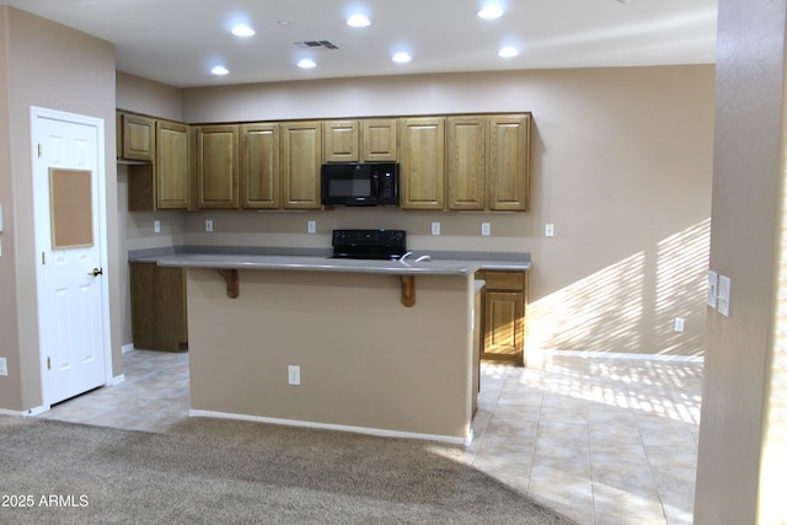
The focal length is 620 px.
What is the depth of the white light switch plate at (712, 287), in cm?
200.4
